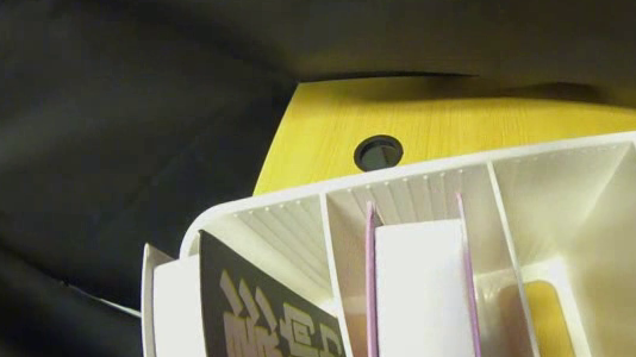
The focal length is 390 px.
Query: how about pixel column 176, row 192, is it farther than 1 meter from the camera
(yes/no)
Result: no
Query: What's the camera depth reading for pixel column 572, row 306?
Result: 0.233 meters
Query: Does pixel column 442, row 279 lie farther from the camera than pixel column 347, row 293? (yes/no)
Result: no
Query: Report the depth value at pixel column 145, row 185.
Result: 0.422 meters
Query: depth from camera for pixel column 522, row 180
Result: 0.162 meters
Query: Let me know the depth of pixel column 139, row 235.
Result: 0.441 meters
